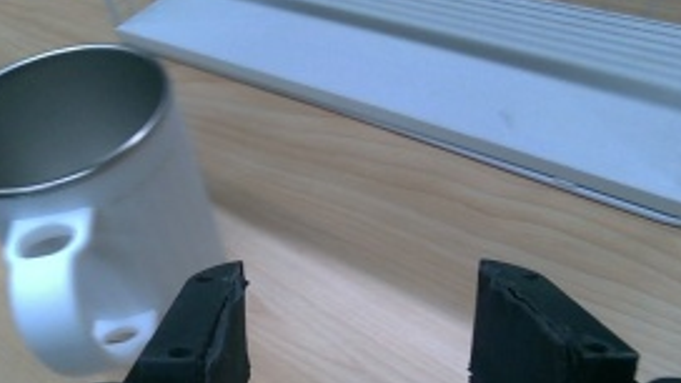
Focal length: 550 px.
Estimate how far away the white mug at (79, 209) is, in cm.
18.8
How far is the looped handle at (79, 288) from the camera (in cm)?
17.9
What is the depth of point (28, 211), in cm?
17.3
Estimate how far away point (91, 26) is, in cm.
44.0
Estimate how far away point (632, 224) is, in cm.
26.2
